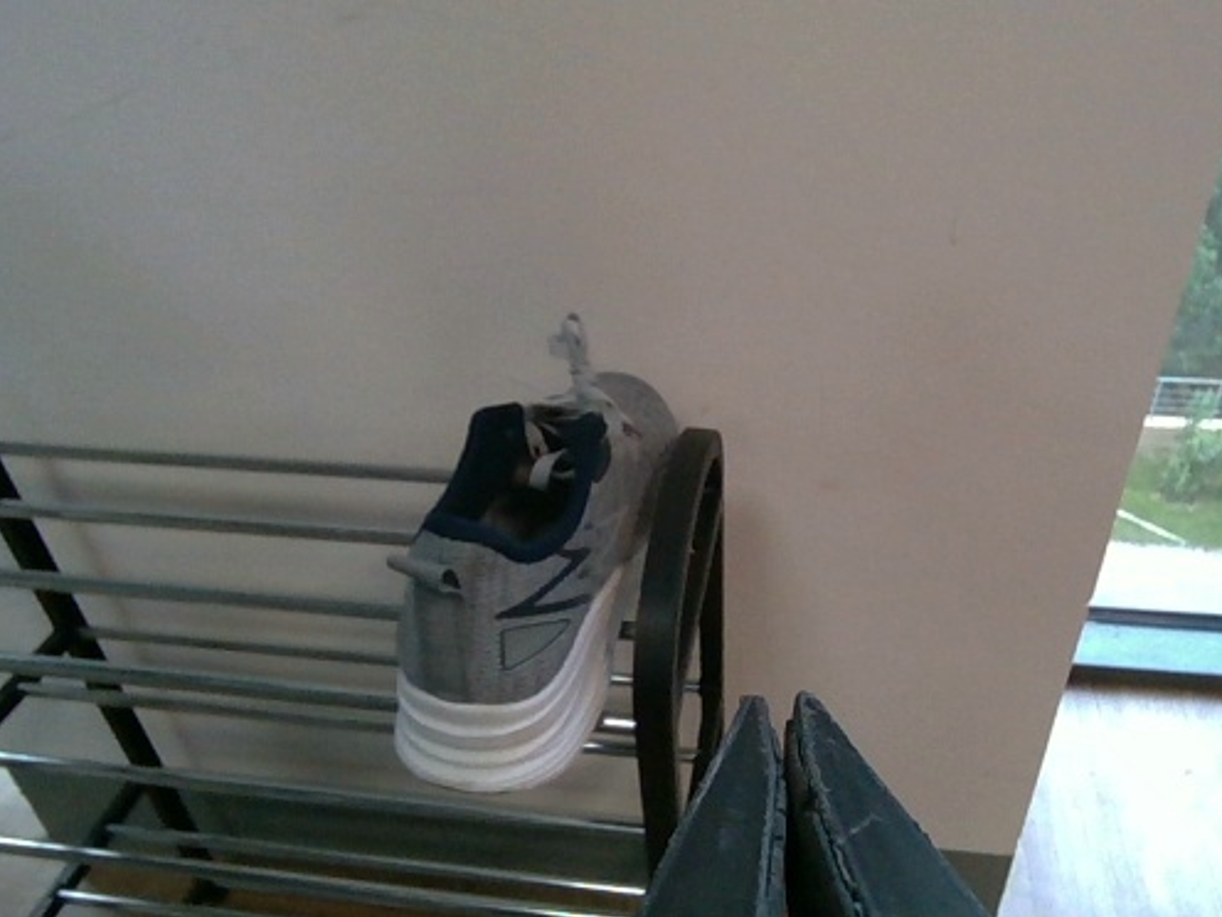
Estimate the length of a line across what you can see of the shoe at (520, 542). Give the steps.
True span: about 21.4 cm
Edge pixels: (454, 788), (580, 321)
Apparent span = sqrt((580 - 454)^2 + (788 - 321)^2) = 484 px
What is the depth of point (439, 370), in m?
0.583
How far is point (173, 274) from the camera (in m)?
0.567
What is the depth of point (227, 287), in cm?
56.8
